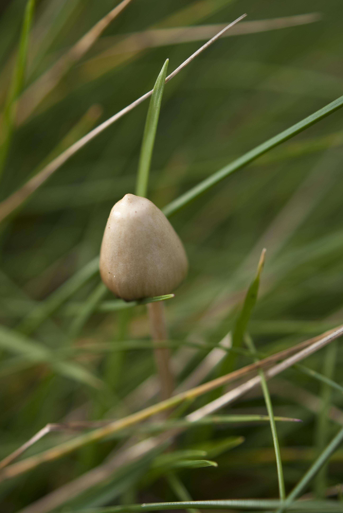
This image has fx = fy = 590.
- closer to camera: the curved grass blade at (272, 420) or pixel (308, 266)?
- the curved grass blade at (272, 420)
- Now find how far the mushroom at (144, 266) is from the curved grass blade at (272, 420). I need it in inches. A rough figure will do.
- 1 inch
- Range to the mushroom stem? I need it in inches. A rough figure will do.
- 3 inches
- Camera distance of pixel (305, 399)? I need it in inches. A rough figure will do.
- 4 inches
